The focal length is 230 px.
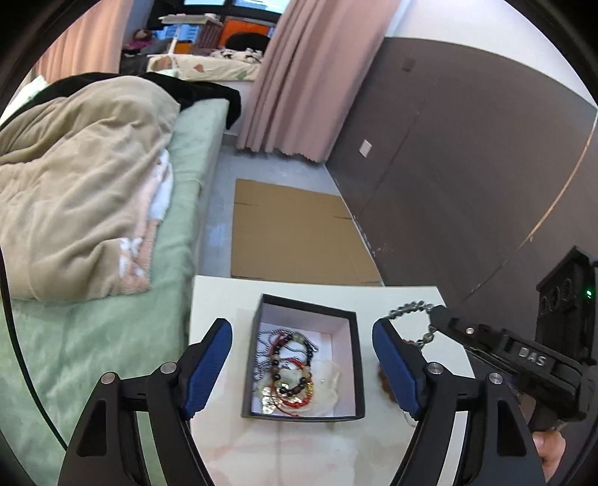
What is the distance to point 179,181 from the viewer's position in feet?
1.292

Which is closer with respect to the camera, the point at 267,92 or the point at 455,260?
the point at 455,260

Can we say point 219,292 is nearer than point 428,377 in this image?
No

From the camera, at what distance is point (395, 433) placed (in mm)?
208

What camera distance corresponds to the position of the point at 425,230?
835 mm

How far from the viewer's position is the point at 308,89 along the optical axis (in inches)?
45.81

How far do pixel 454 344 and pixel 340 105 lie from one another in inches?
58.73

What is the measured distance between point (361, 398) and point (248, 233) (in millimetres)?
885

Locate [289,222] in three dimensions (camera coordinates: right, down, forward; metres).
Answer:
(-0.053, -0.183, 1.121)

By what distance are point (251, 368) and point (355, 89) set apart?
166.3 centimetres

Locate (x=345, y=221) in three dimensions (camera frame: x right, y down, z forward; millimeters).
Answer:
(256, -222, 1288)

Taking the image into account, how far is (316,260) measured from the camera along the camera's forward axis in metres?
1.008

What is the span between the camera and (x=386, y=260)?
105.1cm

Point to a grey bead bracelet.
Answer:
(411, 307)

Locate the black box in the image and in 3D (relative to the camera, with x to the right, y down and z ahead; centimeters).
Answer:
(356,360), at (5.6, 10.0, 21.1)

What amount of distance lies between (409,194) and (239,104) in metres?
0.975

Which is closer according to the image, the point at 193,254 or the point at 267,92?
the point at 193,254

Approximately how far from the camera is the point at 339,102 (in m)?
1.240

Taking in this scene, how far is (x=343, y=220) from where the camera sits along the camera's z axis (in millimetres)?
1289
